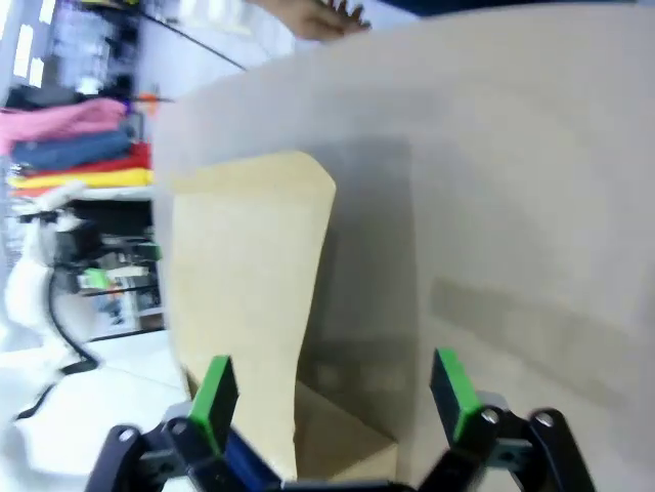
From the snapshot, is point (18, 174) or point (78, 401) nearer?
point (18, 174)

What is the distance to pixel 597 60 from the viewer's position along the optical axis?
0.11 m

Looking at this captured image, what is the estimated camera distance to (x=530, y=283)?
0.498 feet

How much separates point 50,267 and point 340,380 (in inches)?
17.45

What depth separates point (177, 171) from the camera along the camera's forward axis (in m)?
0.57

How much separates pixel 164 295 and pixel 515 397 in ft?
2.53

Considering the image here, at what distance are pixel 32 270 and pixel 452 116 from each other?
0.56m

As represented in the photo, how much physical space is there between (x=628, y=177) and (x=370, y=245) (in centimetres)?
15.7

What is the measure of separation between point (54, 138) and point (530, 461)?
1924 millimetres

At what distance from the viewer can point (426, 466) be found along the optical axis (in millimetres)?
216

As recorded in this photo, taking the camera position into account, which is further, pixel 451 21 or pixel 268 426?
pixel 268 426

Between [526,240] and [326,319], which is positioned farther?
[326,319]

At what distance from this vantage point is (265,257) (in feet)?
0.69

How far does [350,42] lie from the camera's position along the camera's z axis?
0.728 feet

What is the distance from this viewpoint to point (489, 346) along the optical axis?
0.567ft

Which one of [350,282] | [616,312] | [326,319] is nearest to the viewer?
[616,312]

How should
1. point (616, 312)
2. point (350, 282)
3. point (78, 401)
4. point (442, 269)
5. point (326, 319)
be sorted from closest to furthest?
point (616, 312), point (442, 269), point (350, 282), point (326, 319), point (78, 401)

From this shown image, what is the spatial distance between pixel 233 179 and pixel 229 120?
0.18m

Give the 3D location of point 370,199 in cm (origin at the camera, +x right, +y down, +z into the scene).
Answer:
(2.7, -3.4, 22.9)

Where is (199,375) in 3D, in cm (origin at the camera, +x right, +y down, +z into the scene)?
(-11.3, 10.7, 30.1)

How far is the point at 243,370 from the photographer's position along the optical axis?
22.8 centimetres

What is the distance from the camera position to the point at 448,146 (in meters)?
0.18

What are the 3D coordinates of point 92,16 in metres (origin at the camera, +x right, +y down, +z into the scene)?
(-3.621, -3.624, 4.030)
